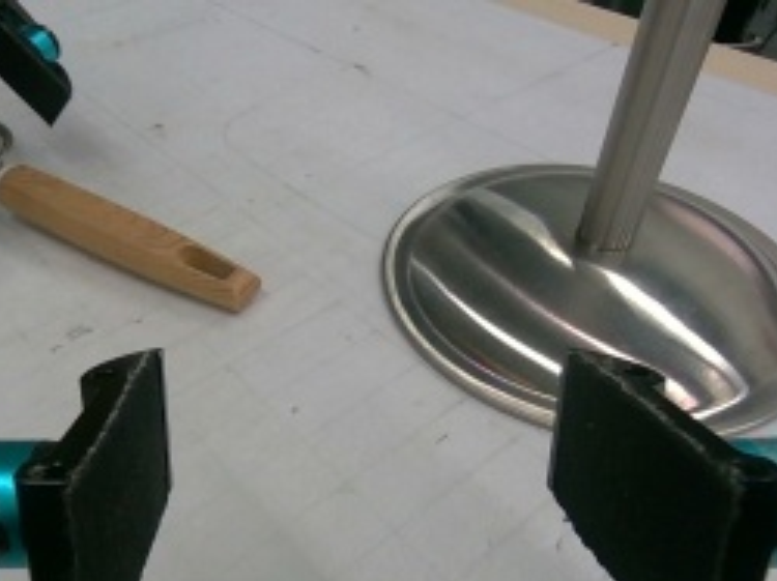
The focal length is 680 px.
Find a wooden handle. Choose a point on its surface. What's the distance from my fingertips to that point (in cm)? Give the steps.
Where the fingertips would meet: at (344, 411), depth: about 11.2 cm
Wooden handle: at (116, 234), depth: about 24.7 cm
Forward = object depth - fingertip depth = 24.7 - 11.2 = 13.5 cm
Right of the fingertips: about -7.3 cm
Down from the fingertips: about -5.7 cm
Straight-line distance = sqrt(forward^2 + right^2 + down^2) = sqrt(13.5^2 + (-7.3)^2 + (-5.7)^2) = 16.4 cm
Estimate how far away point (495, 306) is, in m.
0.226
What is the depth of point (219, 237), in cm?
26.9
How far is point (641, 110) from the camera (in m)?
0.192
